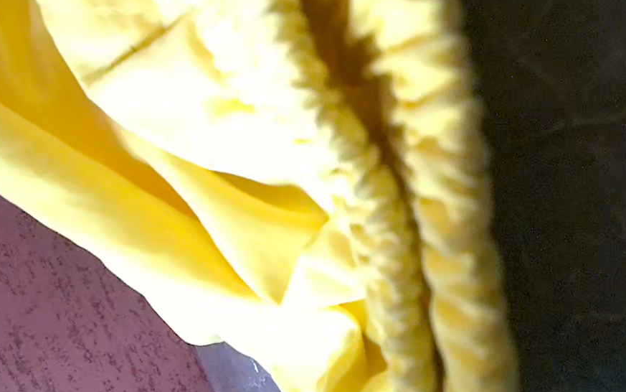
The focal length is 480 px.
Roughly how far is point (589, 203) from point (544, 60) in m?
0.021

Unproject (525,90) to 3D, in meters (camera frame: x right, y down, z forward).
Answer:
(0.031, -0.014, 0.065)

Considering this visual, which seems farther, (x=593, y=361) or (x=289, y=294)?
(x=289, y=294)

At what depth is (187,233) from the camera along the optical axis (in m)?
0.166

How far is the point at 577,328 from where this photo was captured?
0.075 meters

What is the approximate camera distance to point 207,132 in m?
0.130

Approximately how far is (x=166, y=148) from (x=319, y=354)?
0.065 metres

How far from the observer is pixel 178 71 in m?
0.126

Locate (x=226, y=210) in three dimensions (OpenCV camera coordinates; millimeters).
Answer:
(-20, 3, 140)

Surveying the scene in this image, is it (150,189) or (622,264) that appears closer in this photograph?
(622,264)

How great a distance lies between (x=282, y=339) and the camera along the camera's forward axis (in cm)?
14.7

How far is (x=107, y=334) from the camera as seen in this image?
809 millimetres

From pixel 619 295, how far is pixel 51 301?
829mm

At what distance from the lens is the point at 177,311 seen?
0.590 feet

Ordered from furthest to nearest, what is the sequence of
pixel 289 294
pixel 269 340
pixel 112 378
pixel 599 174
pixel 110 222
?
pixel 112 378
pixel 110 222
pixel 269 340
pixel 289 294
pixel 599 174

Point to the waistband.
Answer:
(444,239)

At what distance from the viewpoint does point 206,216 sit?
0.476 ft
